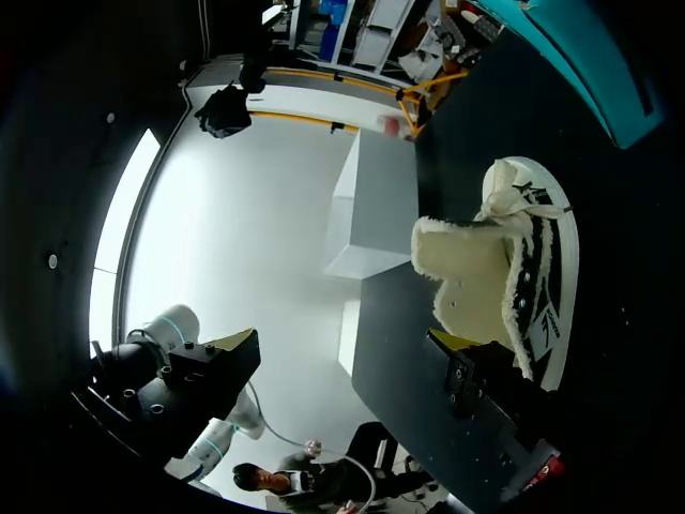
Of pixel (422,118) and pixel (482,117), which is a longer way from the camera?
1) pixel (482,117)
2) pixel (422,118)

2) pixel (422,118)

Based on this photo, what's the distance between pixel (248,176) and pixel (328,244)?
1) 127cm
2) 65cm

1) 127cm

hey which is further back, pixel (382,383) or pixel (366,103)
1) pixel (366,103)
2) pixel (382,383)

1) pixel (366,103)

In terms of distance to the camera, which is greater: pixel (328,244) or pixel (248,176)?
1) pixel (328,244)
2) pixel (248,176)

2) pixel (248,176)

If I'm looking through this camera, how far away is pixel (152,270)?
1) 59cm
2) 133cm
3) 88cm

2) 133cm

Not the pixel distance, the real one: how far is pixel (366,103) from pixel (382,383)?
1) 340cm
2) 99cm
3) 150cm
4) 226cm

4) 226cm

